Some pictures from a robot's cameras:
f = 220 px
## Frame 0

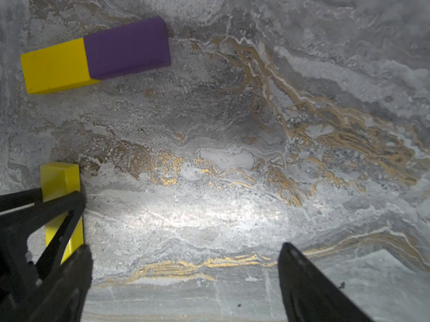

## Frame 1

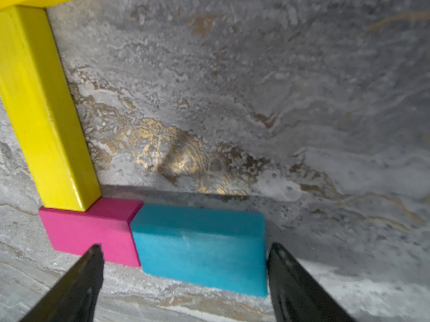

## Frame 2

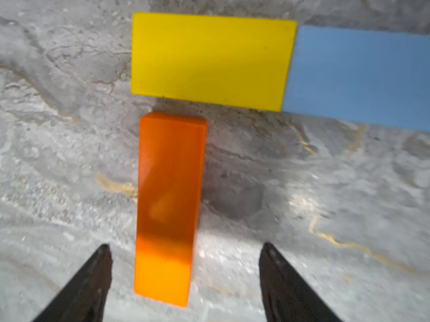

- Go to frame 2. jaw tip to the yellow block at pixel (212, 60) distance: 7.7 cm
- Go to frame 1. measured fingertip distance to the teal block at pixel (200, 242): 0.8 cm
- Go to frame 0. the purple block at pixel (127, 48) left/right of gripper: left
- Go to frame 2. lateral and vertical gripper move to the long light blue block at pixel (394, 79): right: 6.9 cm, up: 6.8 cm
